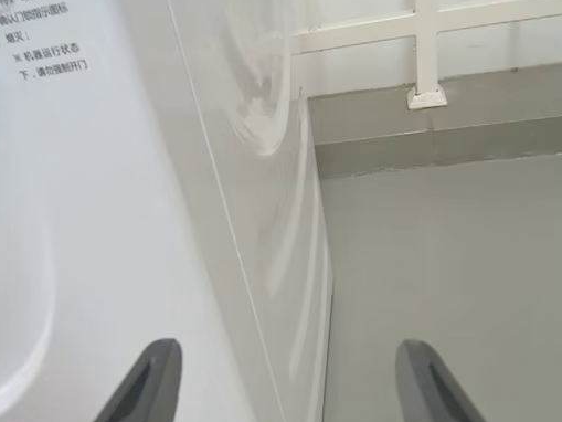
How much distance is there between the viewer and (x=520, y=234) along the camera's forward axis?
2.670ft

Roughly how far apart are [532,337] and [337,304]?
0.248 m

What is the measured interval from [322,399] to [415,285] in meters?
0.244

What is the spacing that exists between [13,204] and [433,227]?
0.709m

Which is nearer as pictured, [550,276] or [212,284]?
[212,284]

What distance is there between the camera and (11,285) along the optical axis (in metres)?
0.296

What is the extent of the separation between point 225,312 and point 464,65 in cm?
92.0

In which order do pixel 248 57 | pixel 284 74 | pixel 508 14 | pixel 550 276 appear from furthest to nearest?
pixel 508 14
pixel 550 276
pixel 284 74
pixel 248 57

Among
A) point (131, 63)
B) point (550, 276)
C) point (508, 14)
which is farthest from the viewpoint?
point (508, 14)

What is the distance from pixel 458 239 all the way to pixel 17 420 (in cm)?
67.1

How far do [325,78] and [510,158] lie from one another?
36.3 cm

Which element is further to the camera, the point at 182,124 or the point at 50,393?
the point at 50,393

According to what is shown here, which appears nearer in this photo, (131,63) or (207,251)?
(131,63)

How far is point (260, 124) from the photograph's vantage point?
382 mm

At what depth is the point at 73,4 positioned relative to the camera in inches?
7.63

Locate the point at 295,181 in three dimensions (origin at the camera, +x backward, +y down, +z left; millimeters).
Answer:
(-503, -24, -14)

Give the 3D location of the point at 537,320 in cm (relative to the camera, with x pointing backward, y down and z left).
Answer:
(-65.5, 13.7, -31.6)

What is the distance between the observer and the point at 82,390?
0.310m

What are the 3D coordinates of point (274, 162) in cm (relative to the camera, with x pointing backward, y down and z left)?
(-41.7, -3.4, 0.5)

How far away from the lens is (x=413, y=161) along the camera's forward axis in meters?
0.977

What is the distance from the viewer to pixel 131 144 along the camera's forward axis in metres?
0.219

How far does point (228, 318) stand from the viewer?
10.89 inches

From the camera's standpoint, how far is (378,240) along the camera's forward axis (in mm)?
857
